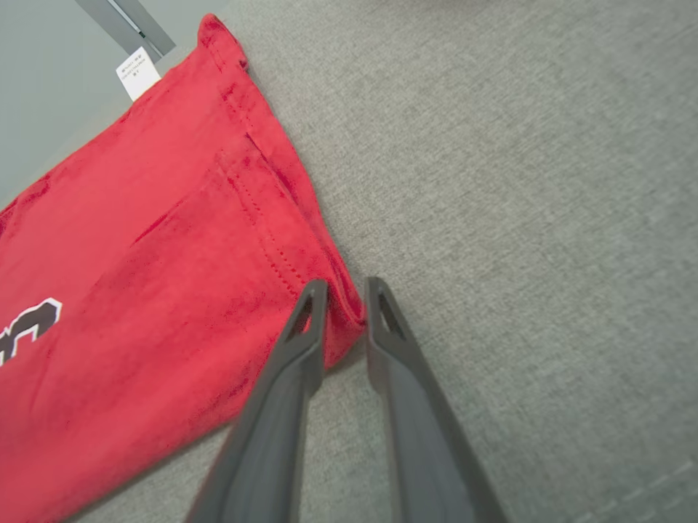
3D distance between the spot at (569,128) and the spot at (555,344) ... 66 millimetres
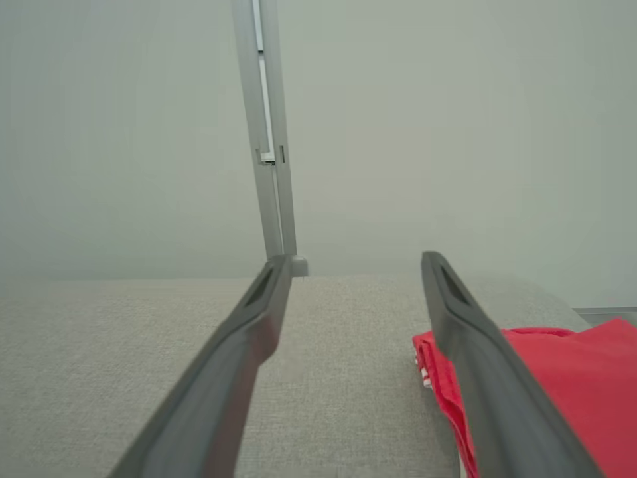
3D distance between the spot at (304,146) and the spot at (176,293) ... 395 millimetres
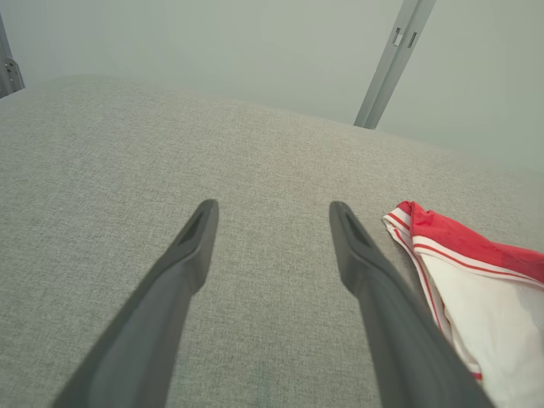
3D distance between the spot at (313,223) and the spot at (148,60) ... 694 millimetres
